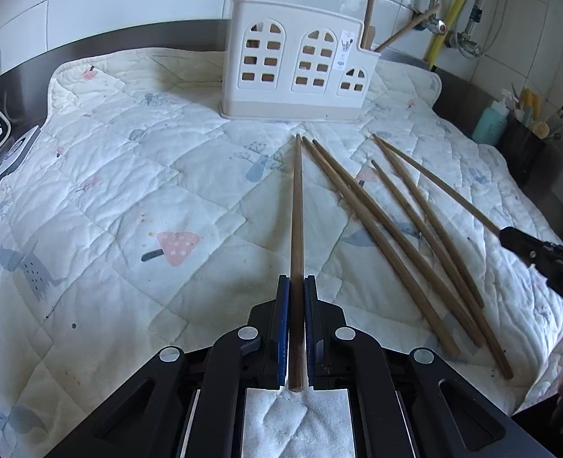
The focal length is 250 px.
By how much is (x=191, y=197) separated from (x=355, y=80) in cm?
25.1

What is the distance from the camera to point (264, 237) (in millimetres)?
164

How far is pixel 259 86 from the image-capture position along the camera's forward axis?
25.4 cm

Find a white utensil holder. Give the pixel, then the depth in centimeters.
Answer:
(296, 72), 24.7 centimeters

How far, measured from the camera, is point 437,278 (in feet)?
0.505

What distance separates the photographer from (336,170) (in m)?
0.226

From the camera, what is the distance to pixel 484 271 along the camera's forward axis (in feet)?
0.553

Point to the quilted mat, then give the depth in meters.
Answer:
(131,208), 0.162 meters

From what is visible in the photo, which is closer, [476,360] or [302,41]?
[476,360]

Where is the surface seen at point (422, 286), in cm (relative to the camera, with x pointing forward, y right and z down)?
(15.3, 9.7, 4.1)

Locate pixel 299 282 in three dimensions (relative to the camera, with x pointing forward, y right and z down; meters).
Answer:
(0.126, 0.009, 0.027)

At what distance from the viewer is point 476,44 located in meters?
0.317

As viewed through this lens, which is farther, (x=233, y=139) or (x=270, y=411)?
(x=233, y=139)

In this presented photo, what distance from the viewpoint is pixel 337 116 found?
309mm

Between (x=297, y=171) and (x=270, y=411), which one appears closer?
(x=270, y=411)

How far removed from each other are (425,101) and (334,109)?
349 millimetres

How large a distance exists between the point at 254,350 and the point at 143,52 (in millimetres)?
414

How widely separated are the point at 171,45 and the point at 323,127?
274mm

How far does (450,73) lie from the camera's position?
0.430 m
